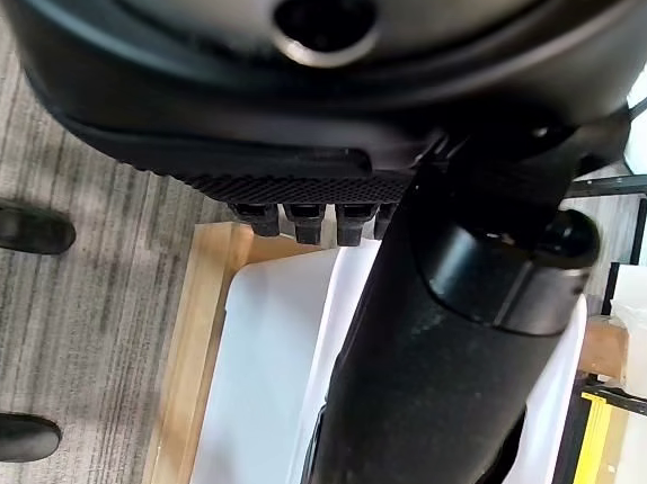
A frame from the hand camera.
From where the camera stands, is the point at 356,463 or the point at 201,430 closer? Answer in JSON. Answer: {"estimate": "point at 356,463"}
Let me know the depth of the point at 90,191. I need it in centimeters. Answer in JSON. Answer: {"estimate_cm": 52}
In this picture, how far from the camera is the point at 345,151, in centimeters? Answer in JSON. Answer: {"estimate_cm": 6}
